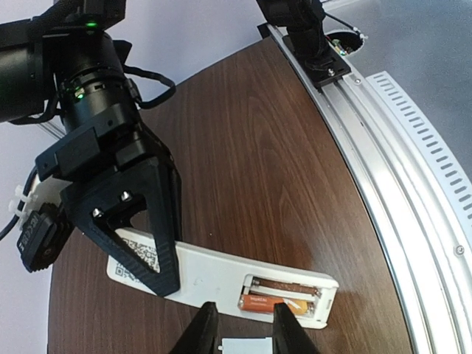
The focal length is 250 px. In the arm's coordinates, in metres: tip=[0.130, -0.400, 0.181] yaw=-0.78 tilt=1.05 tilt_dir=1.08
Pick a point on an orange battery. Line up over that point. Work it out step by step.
Orange battery: pixel (249, 302)
Spot straight below the gripper: (319, 315)
Offset right in the picture ≈ -0.016 m
Offset up in the picture ≈ 0.008 m
Picture right, in the arm's axes = (cos(yaw), sin(yaw)) = (cos(-0.78), sin(-0.78)) = (0.711, -0.703)
Picture up, in the arm's axes = (-sin(yaw), cos(yaw)) = (0.703, 0.711)
Move = offset right · picture right + offset up · picture up = -0.016 · (0.711, -0.703) + 0.008 · (0.703, 0.711) = (-0.006, 0.017) m
Goal = tip + move = (0.130, -0.400) + (-0.006, 0.017) = (0.124, -0.383) m
Length of the move = √((-0.006)² + 0.017²) = 0.018 m
Lined up before moving (within 0.02 m)? 0.018 < 0.02, so yes
